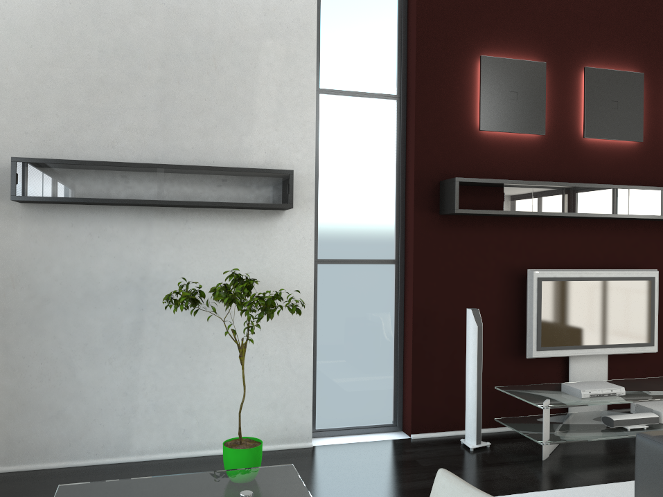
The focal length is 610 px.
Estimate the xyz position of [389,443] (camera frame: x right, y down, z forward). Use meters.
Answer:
(0.50, 1.67, 5.27)

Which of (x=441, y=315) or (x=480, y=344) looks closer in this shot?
(x=480, y=344)

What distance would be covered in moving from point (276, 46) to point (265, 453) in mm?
3330

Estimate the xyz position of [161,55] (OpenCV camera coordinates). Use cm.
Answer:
(-134, -151, 483)

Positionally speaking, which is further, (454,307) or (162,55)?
(454,307)

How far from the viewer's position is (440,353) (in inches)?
216

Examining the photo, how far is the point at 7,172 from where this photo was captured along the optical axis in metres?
4.55

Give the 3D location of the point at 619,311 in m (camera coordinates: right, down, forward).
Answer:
(2.71, 0.60, 5.76)

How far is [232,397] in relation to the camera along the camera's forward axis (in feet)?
16.4

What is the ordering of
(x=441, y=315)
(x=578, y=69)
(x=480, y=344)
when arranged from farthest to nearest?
(x=578, y=69) > (x=441, y=315) > (x=480, y=344)

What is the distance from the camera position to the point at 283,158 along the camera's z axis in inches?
201

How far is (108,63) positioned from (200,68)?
691 millimetres

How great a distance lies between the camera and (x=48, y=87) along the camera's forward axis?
15.2 feet

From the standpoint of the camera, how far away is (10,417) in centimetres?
457

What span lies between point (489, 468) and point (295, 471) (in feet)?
8.56

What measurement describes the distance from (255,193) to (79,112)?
146 centimetres

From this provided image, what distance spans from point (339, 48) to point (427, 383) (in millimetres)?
3073

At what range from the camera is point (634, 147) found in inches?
238

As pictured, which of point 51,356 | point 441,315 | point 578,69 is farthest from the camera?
point 578,69

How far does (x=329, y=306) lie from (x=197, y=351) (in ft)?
3.97

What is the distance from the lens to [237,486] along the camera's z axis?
242 centimetres

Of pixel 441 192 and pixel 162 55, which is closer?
pixel 162 55

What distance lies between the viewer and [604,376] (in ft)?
19.3
